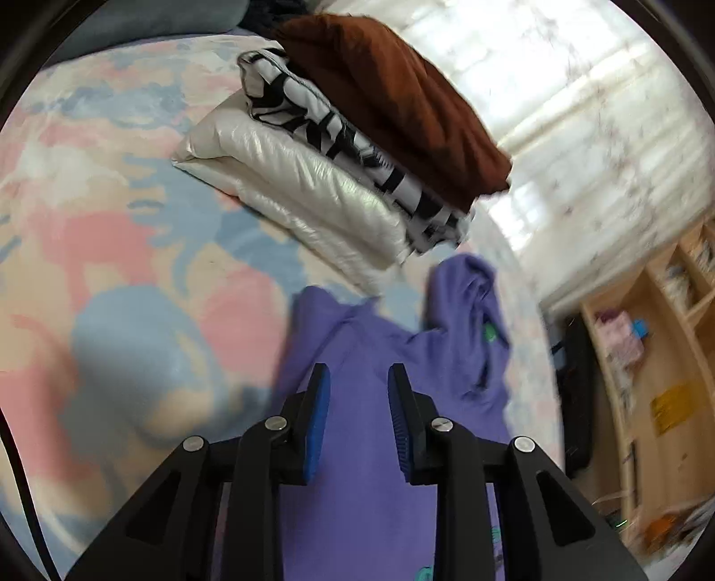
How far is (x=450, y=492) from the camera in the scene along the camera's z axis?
0.156ft

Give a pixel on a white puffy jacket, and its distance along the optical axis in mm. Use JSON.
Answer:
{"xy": [304, 191], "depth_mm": 202}

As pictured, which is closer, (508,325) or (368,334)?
(368,334)

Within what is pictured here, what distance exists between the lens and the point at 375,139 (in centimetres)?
18.4

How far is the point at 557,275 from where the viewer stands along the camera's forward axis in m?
1.044

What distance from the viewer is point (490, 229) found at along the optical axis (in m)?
0.950

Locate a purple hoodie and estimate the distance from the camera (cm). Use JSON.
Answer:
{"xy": [380, 357], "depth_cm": 24.3}

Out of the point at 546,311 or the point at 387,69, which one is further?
the point at 546,311

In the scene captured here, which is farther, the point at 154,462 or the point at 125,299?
the point at 125,299

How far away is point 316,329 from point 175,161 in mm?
198

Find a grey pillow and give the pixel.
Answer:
(133, 27)

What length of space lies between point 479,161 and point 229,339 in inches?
8.83

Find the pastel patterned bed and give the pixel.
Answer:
(111, 201)

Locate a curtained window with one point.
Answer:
(581,111)

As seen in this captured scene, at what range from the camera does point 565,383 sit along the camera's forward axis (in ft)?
3.011

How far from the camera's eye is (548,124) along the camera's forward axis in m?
0.750

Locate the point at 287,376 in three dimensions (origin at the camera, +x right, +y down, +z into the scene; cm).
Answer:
(-4.6, 5.0, 17.9)

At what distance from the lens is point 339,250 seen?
0.244 metres

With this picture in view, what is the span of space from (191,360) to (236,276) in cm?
7.6

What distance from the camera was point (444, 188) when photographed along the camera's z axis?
206 millimetres

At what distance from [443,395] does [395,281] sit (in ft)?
0.491

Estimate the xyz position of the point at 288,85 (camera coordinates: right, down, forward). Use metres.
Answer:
(-0.048, -0.157, 0.148)
